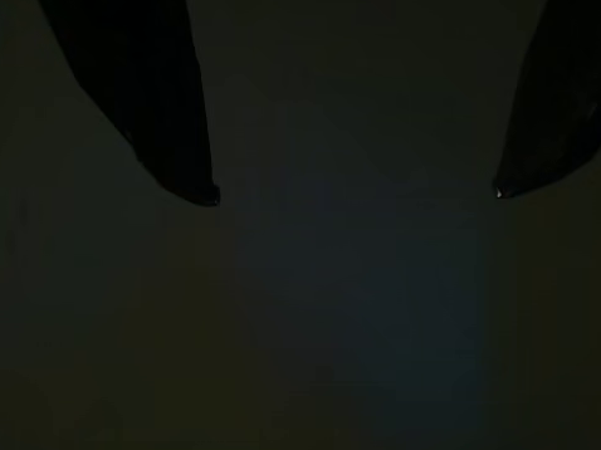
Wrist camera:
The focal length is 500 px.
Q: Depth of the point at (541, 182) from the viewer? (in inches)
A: 3.8 in
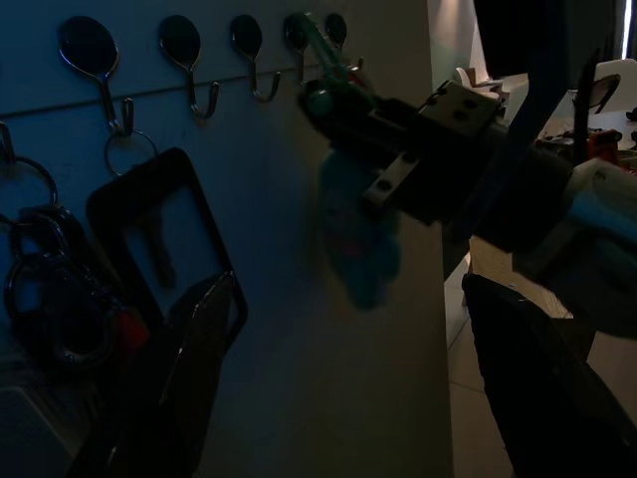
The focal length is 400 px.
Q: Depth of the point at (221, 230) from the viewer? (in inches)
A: 8.3 in
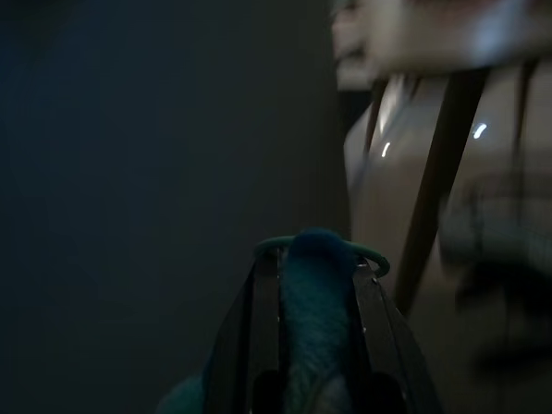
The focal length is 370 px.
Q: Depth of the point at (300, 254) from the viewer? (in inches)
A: 3.7 in
